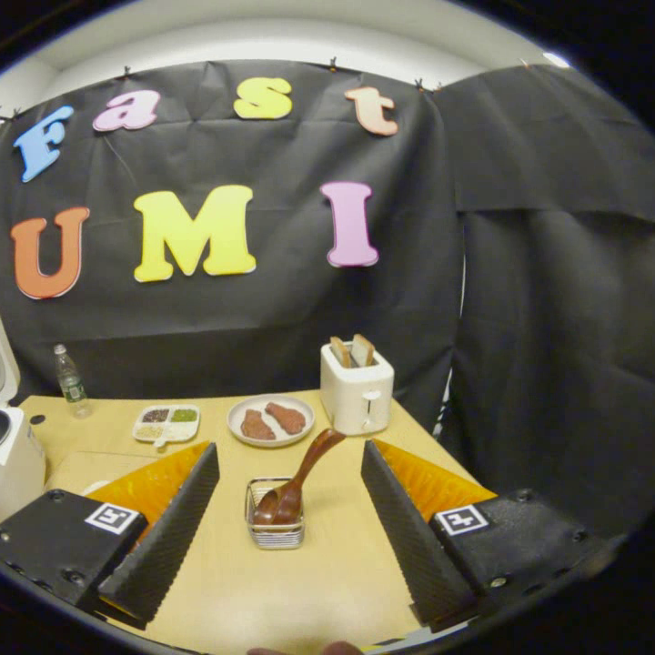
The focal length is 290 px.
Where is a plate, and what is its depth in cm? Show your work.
Location: (254, 403)
Edges: (226, 421), (313, 421)
Span in pixels = 313 - 226 = 87 px
Physical span ≈ 20.0 cm
Distance from the camera = focal length · physical span / span in pixels = 290 · 20.0 / 87 = 66.7 cm
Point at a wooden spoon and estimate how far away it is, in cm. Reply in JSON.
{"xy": [277, 510], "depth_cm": 31.3}
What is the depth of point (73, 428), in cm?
55.4
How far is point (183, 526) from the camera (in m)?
0.080
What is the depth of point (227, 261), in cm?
80.6
